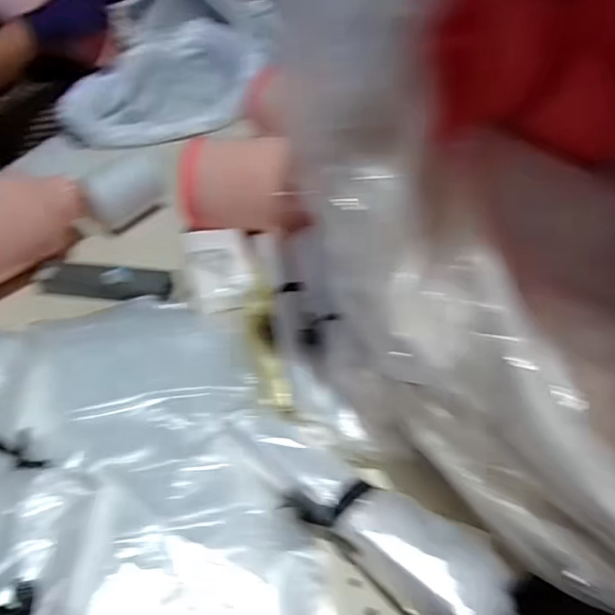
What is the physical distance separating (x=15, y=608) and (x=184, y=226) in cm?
59.2

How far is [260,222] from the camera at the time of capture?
0.86 m

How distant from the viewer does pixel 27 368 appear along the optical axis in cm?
58.7

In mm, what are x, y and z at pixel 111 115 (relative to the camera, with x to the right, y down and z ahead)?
(-395, -371, 1080)

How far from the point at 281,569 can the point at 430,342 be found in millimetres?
257

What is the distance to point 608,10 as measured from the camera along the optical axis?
0.54m

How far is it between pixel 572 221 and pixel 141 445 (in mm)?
516

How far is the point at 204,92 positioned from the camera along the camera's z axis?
116.2 centimetres

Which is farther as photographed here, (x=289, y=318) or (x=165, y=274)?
(x=165, y=274)

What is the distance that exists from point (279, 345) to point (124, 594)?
0.32 meters

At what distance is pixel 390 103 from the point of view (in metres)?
0.41

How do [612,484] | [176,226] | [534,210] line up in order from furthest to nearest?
1. [176,226]
2. [534,210]
3. [612,484]

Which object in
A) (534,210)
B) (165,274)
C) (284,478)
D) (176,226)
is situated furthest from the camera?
(176,226)

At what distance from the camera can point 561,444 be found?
42.9 centimetres

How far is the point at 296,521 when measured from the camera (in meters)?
0.51

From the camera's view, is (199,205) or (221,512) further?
(199,205)

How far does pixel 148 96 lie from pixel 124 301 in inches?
23.08

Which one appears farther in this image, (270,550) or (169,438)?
(169,438)

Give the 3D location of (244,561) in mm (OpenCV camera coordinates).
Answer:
(-62, 245, 469)

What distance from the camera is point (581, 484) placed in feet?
1.37

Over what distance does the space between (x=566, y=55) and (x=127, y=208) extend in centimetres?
62.6

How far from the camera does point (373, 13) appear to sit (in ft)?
1.28

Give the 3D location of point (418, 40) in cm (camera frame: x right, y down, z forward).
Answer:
(7.4, -18.1, 40.5)
